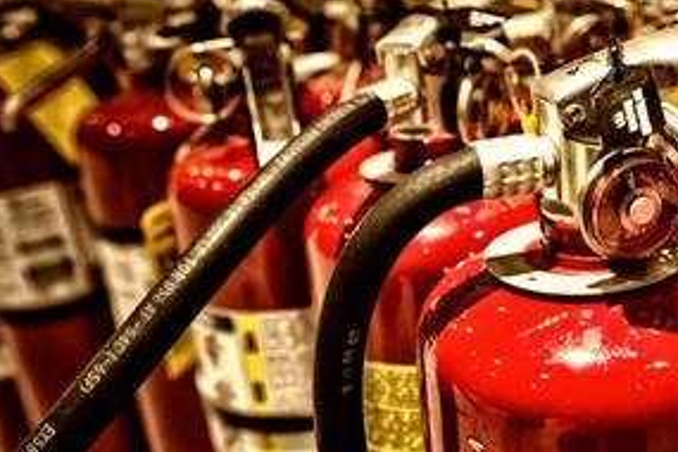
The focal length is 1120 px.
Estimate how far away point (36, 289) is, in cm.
98.6
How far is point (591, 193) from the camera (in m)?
0.478
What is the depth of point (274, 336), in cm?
70.5
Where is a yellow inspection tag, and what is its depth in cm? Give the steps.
Location: (158, 270)
Endpoints: (153, 205), (184, 374)
Apparent size = √((184 − 153)² + (374 − 205)²) = 172 px
Real size ≈ 12.2 cm
Depth = focal length × real size / apparent size = 1120 × 12.2 / 172 = 79.4 cm
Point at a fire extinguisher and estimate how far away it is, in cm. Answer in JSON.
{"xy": [443, 243], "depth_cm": 59.1}
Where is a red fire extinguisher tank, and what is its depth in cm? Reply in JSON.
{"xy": [127, 267], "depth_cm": 86.4}
